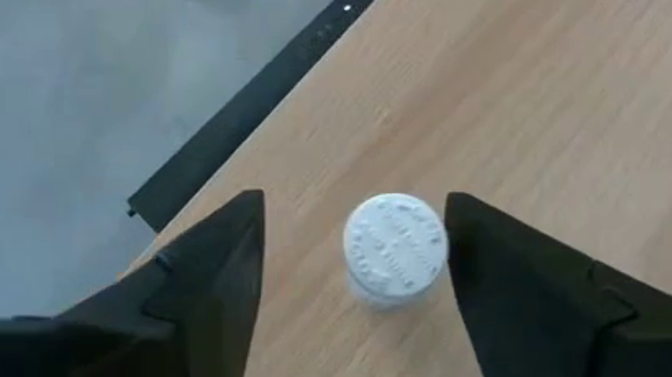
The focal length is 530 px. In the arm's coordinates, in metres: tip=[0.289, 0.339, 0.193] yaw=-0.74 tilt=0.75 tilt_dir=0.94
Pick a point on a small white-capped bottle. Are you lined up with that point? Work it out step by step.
Small white-capped bottle: pixel (394, 246)
Spot straight below the gripper: (365, 218)
Offset right in the image ≈ 0.005 m
Offset up in the image ≈ -0.009 m
Image right, in the arm's axes = (cos(yaw), sin(yaw)) = (cos(-0.74), sin(-0.74)) = (0.738, -0.674)
Image up, in the arm's axes = (-sin(yaw), cos(yaw)) = (0.674, 0.738)
Move = offset right × image right + offset up × image up = 0.005 × (0.738, -0.674) + (-0.009) × (0.674, 0.738) = (-0.002, -0.010) m
Goal = tip + move = (0.289, 0.339) + (-0.002, -0.010) = (0.287, 0.329) m
Distance to move = √((-0.002)² + (-0.010)²) = 0.010 m
Lined up (within 0.02 m)? 0.010 < 0.02, so yes
